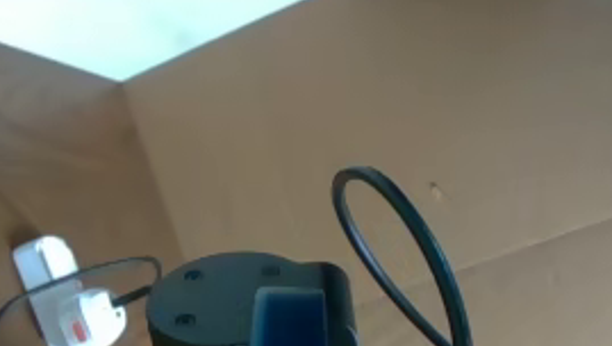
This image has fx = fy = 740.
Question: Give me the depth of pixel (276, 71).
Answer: Depth: 105.0 centimetres.

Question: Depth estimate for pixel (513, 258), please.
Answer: Somewhere near 98.7 centimetres.

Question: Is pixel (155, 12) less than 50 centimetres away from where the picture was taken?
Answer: no

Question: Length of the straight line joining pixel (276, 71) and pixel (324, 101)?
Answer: Roughly 7.9 centimetres.

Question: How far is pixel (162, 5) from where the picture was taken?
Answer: The depth is 87.1 centimetres.

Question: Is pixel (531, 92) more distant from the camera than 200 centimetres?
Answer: no

